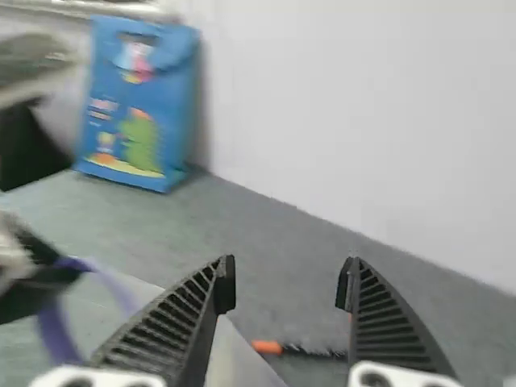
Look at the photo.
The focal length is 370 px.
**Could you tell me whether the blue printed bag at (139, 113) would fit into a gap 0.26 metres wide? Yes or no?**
yes

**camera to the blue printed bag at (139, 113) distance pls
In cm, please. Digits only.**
61.2

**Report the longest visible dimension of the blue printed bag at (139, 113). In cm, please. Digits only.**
26.0

